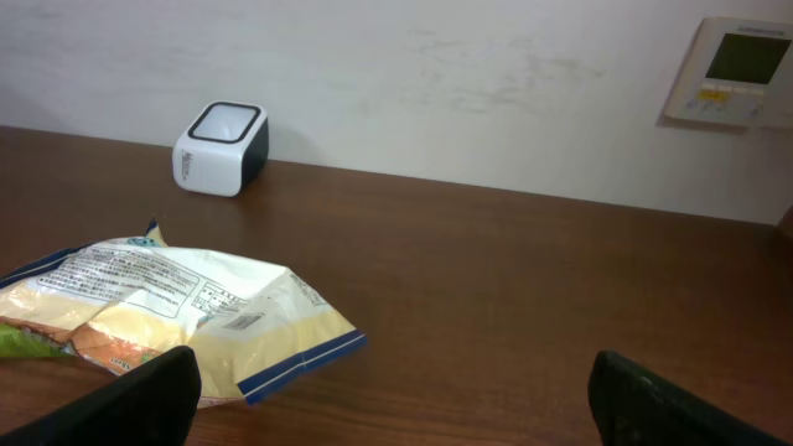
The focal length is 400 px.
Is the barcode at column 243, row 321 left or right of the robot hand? Left.
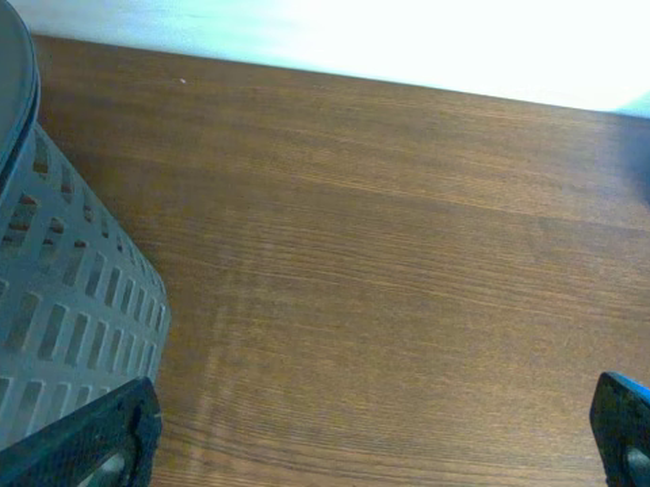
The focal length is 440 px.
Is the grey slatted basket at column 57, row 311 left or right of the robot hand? Left.
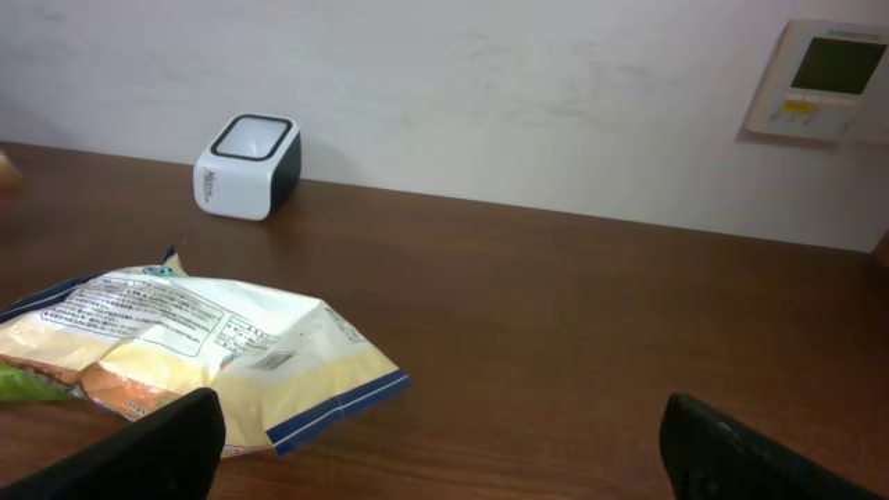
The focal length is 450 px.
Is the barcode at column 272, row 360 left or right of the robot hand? Left.
